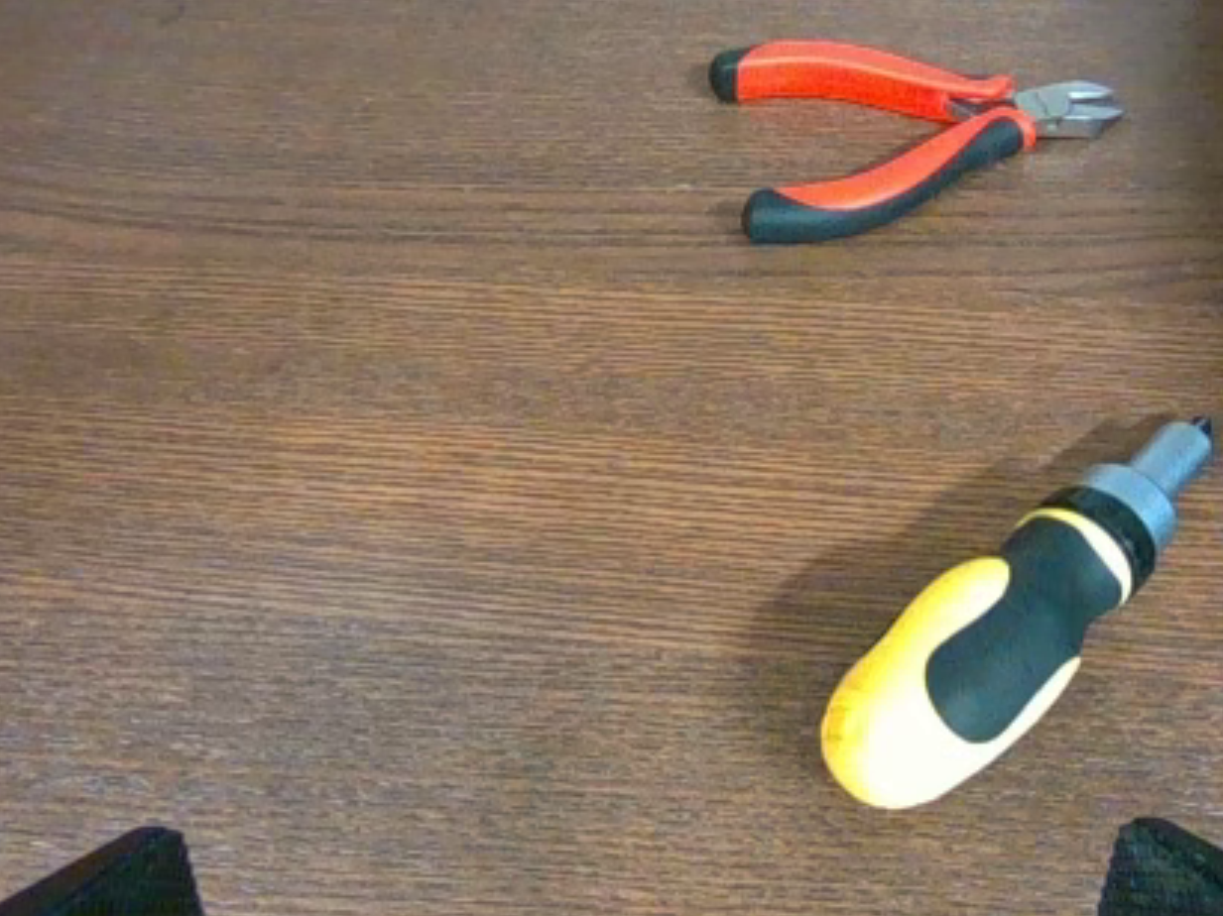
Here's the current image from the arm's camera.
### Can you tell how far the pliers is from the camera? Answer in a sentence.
Seen from the camera, the pliers lies at a depth of 252 millimetres.

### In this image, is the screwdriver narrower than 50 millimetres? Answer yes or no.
yes

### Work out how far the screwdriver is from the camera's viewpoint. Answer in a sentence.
The z-distance from the camera to the screwdriver is 163 millimetres.

